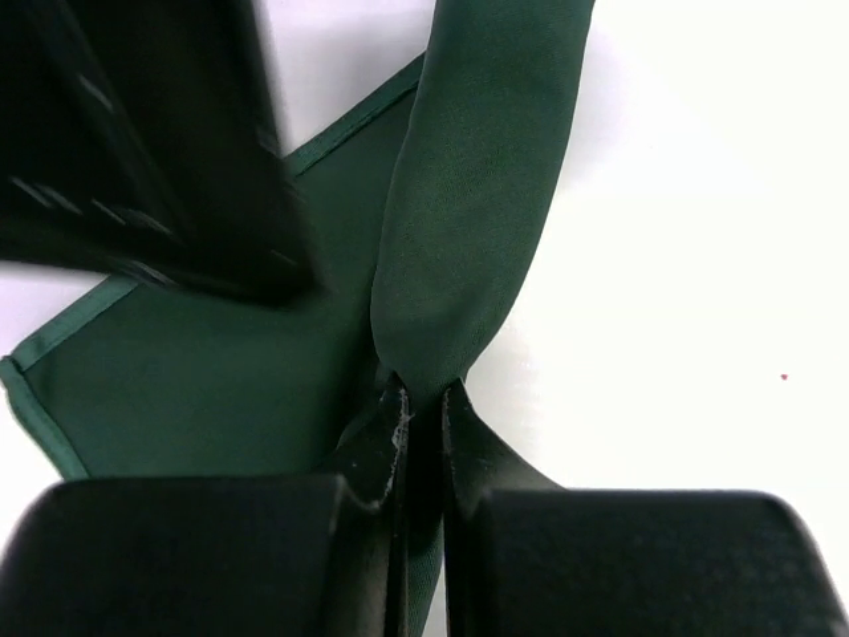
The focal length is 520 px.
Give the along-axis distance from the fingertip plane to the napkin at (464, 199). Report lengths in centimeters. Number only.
4
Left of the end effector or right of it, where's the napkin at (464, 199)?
right
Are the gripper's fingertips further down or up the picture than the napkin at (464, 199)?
down
